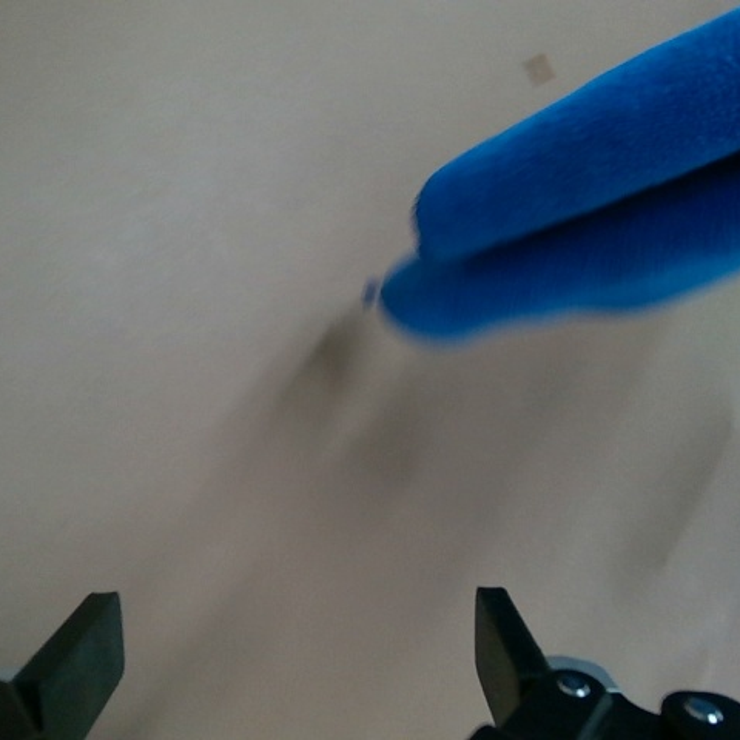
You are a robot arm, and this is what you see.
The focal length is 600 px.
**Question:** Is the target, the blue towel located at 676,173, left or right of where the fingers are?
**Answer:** Right.

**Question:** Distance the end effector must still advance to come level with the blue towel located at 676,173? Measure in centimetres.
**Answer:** 3.6 centimetres.

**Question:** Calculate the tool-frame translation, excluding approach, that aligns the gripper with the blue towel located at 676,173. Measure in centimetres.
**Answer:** Right by 11.8 centimetres, up by 12.4 centimetres.

